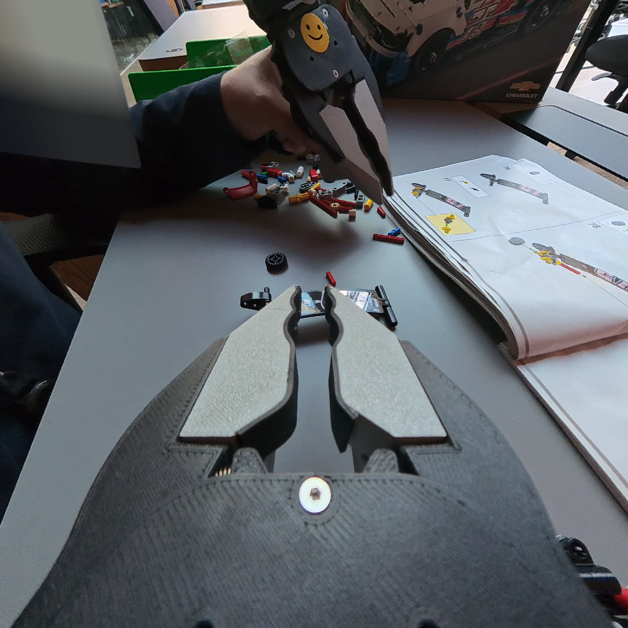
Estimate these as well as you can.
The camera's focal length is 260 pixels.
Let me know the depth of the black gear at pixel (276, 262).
0.253 m
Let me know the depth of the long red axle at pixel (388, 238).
0.268 m
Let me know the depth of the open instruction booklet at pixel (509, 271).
0.209 m
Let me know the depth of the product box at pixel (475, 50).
0.437 m
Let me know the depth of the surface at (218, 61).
0.475 m
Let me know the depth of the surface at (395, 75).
0.496 m
